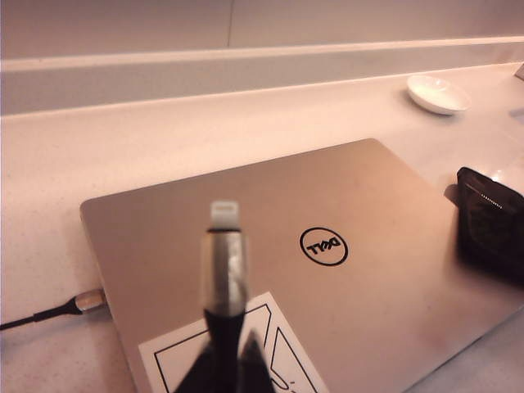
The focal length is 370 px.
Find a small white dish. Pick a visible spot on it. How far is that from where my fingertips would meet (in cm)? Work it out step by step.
Where the fingertips would meet: pixel (232, 346), depth ≈ 9.5 cm
Small white dish: pixel (439, 92), depth ≈ 60.4 cm
Ahead = object depth − fingertip depth = 60.4 − 9.5 = 50.9 cm
Right of the fingertips ≈ 28.5 cm
Down from the fingertips ≈ -20.7 cm
Distance = √(ahead² + right² + down²) = √(50.9² + 28.5² + (-20.7)²) = 61.9 cm
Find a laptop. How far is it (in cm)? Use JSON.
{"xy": [278, 262], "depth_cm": 28.2}
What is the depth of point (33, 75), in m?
0.37
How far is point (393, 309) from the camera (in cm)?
27.1
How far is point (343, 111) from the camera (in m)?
0.52
